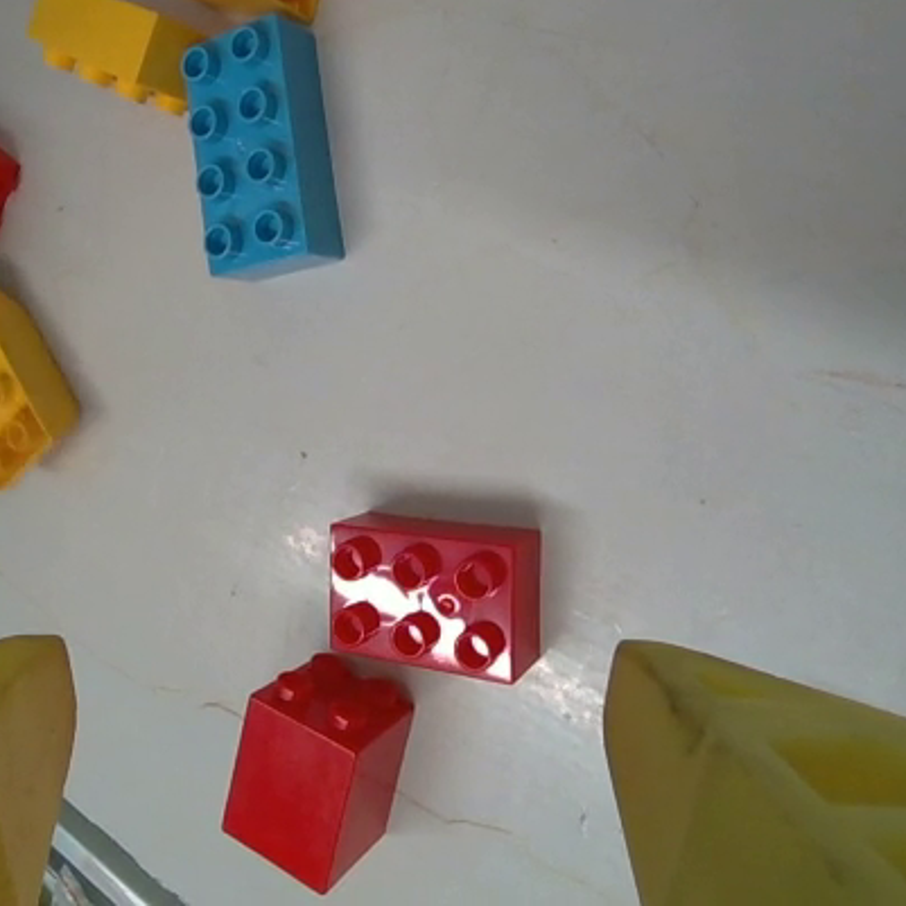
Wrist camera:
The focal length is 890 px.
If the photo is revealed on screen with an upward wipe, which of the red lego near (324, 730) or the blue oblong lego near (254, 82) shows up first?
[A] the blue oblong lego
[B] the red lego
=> B
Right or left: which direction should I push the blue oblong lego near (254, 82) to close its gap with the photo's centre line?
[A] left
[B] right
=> B
